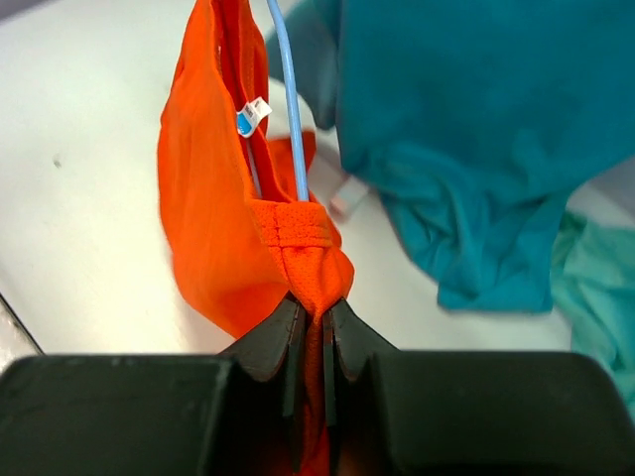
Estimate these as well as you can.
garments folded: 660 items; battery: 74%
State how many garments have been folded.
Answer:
660 garments have been folded.
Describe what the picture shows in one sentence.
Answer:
A dark two-fingered gripper pinches a piece of bright orange fabric above a white surface, with teal and lighter green cloths lying to the right.
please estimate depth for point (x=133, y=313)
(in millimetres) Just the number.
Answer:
451
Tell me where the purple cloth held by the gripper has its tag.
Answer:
The held cloth is orange; its tag is near the top.
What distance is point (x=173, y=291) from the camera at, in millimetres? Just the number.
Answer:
466
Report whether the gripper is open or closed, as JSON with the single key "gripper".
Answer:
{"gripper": "closed"}
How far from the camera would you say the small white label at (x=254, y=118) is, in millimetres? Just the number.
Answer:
174
